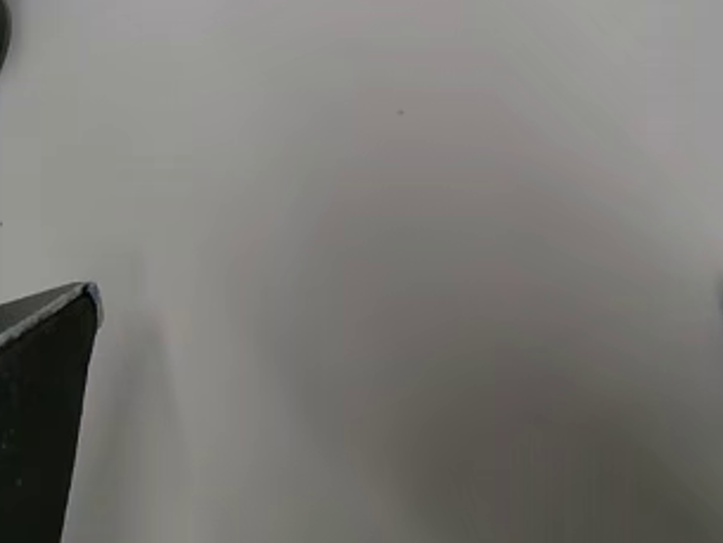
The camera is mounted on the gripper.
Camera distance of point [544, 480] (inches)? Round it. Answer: 4 inches.
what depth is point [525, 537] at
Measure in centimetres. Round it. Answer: 10 centimetres.
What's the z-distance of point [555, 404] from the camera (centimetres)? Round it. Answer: 10 centimetres.
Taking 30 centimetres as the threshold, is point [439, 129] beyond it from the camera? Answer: No.
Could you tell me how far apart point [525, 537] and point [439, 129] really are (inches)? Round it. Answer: 2 inches.
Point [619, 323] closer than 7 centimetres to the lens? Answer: No.
